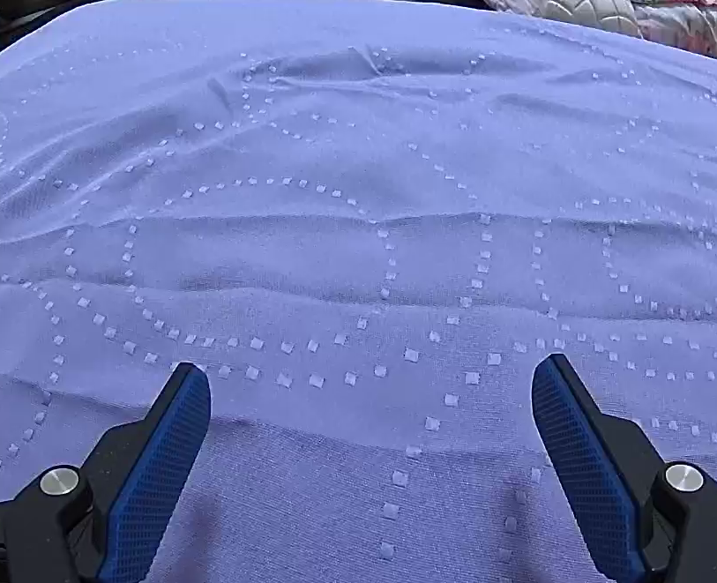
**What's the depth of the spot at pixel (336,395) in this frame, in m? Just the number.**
0.154

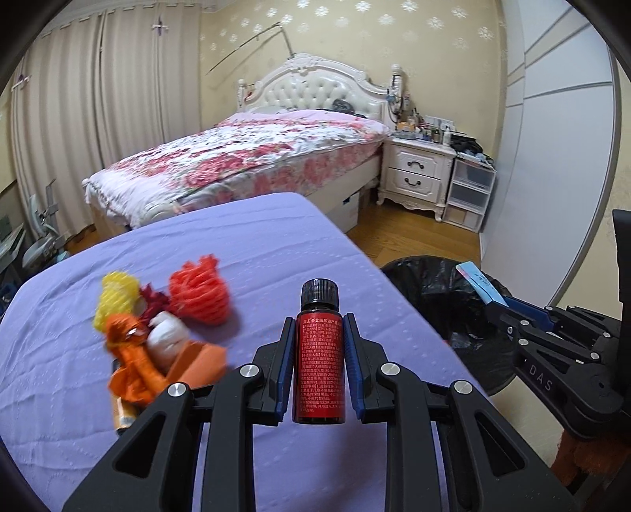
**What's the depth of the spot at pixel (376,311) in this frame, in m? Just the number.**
0.217

